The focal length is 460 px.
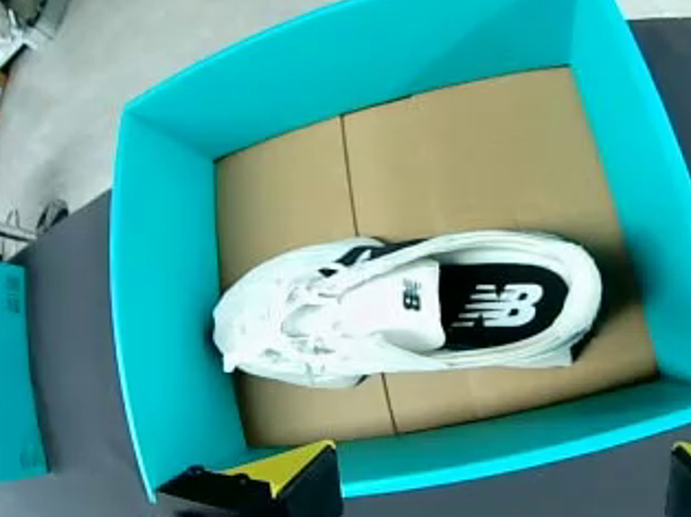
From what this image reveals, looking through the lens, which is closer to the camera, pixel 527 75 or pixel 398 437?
pixel 398 437

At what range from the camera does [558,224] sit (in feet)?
1.08

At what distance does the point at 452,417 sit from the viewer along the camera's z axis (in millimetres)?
331

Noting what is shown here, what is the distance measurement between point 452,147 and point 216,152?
0.764 feet

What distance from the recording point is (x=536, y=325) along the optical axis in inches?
10.92

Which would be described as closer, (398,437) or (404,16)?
(404,16)

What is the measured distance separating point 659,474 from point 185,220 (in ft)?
1.48

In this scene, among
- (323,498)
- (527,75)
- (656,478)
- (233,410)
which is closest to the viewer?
(323,498)

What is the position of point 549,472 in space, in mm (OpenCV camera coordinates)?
(147, 166, 301)

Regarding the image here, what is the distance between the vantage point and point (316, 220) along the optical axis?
0.40m

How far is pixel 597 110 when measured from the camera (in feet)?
0.99

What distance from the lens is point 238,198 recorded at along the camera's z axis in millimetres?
441

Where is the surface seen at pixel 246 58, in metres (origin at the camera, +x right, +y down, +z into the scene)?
(-0.083, -0.145, 0.317)

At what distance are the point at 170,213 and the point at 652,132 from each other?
0.36 m

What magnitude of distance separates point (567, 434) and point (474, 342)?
0.10 metres

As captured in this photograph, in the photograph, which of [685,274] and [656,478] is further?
[656,478]

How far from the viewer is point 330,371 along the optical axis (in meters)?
0.29

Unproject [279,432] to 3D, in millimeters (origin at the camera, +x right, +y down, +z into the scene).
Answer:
(-65, 148, 385)

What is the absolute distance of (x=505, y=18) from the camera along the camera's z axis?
0.961ft

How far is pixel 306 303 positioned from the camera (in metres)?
0.30

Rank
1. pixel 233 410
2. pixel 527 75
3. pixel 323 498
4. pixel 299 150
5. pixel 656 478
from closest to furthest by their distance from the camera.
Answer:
1. pixel 323 498
2. pixel 656 478
3. pixel 527 75
4. pixel 233 410
5. pixel 299 150

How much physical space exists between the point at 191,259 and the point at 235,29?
1545 mm

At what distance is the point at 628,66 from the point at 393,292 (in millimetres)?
193
